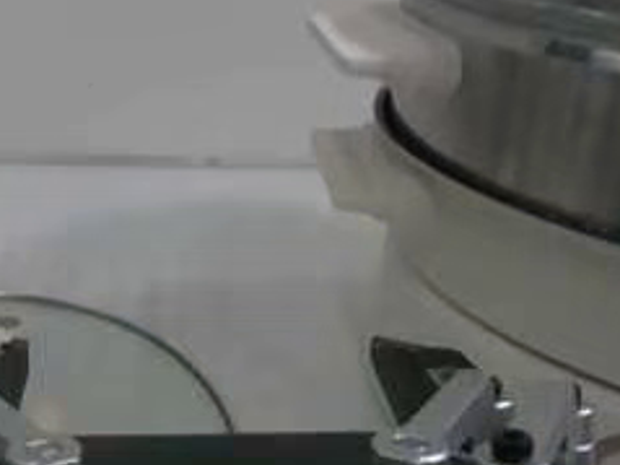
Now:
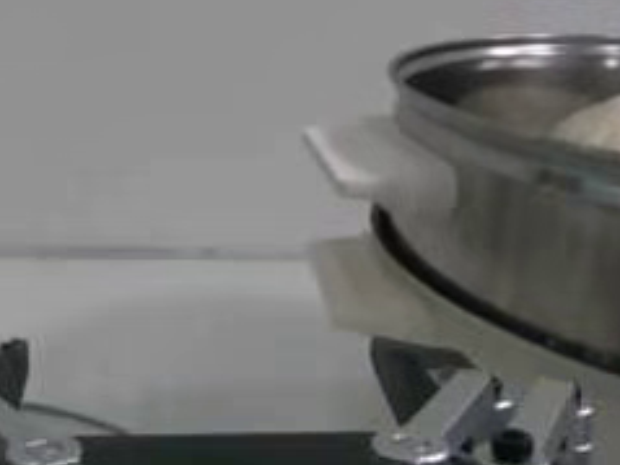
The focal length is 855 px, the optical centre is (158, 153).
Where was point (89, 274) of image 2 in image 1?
[93, 180]
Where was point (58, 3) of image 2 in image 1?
out of view
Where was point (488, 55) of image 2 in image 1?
out of view
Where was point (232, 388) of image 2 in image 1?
[233, 286]
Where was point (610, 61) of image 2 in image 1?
out of view
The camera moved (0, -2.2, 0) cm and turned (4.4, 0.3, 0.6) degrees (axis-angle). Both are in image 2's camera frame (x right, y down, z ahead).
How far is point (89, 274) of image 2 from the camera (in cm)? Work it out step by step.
Match in image 1: (93, 180)
Lens distortion: small
Without the rotation = (93, 180) rotated by (-4.4, -0.3, -0.6) degrees = (89, 247)
Parallax in y = 247 - 274 = -27 px
Pixels from centre = 247 - 153 = 94 px
Depth = (focal length · move down - pixels from centre · move ahead) / parallax = (855 · (-2.2) - 94 · 0) / (-27) = (-1881 - 0) / (-27) = -1881 / (-27) = 69.7 cm
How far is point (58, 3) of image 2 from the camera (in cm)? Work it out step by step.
Match in image 1: out of view, so can't triangulate
Estimated depth ≈ 67.6 cm
